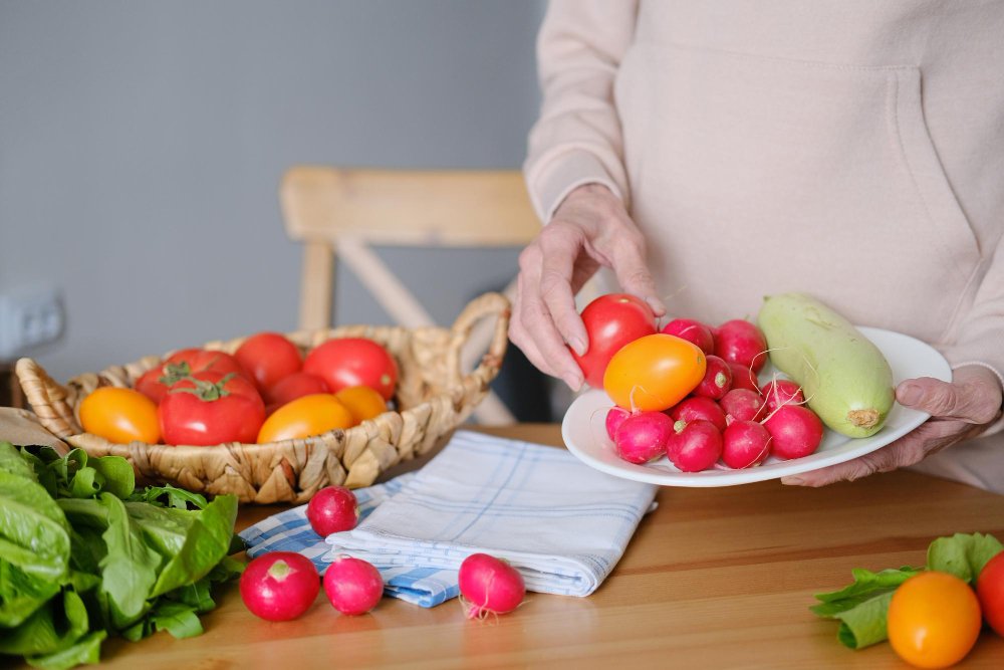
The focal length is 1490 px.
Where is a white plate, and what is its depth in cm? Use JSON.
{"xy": [772, 468], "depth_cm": 101.1}
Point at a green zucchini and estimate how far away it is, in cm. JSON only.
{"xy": [828, 363], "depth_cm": 108.5}
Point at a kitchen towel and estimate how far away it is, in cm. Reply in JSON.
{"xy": [482, 518], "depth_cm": 109.9}
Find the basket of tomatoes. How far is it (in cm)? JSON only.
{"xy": [277, 406], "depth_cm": 124.6}
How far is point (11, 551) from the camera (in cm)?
91.4
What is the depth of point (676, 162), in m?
1.305
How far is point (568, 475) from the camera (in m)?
1.186
